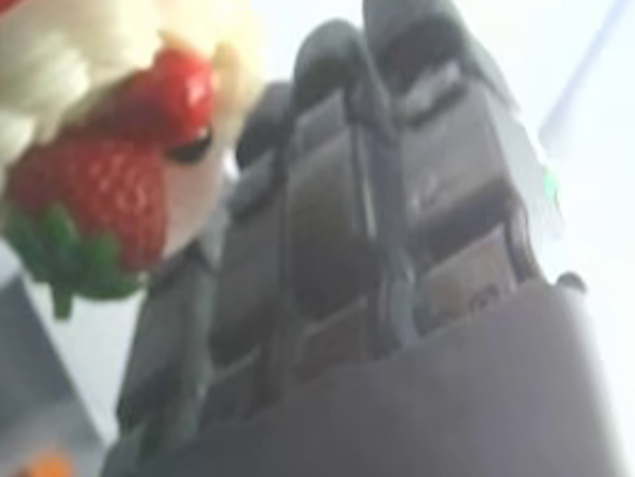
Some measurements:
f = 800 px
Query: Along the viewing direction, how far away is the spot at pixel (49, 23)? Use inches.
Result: 3.9 inches
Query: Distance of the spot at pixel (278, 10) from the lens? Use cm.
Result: 21.1 centimeters
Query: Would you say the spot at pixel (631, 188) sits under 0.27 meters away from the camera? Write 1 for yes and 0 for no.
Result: 0
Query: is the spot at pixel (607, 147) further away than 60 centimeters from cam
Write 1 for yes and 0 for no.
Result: 0
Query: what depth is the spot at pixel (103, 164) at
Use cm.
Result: 10.6 centimeters
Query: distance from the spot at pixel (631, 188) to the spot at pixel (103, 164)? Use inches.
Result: 14.7 inches
